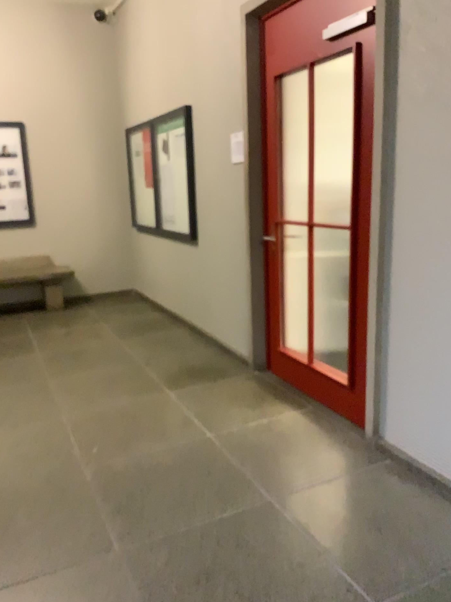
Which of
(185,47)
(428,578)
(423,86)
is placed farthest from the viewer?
(185,47)

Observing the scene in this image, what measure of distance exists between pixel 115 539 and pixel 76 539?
157 millimetres

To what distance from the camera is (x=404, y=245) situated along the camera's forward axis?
2.34m

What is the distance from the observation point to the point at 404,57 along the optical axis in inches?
86.7

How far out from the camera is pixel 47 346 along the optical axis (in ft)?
15.0

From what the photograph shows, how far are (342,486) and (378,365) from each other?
61cm

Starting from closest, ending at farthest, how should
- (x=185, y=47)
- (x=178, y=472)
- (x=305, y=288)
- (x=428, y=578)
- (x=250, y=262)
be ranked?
(x=428, y=578), (x=178, y=472), (x=305, y=288), (x=250, y=262), (x=185, y=47)

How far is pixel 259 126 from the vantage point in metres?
3.47

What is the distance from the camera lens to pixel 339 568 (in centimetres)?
188

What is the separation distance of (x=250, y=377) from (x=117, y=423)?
1069 mm

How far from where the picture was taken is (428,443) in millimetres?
2340

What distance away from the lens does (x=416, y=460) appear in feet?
7.91

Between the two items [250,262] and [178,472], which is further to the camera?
[250,262]

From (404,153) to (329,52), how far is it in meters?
0.83

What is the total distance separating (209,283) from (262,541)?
8.72ft

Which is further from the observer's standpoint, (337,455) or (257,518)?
(337,455)

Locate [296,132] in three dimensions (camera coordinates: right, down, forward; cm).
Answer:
(42, -101, 309)

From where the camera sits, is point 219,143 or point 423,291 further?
point 219,143

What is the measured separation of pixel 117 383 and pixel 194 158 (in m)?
2.06

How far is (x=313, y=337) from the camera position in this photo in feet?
13.3

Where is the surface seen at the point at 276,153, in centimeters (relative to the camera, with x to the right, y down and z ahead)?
(34, -96, 338)

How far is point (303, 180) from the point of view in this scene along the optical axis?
3.05 meters

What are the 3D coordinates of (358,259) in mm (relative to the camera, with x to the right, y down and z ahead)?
(653, -202, 2531)
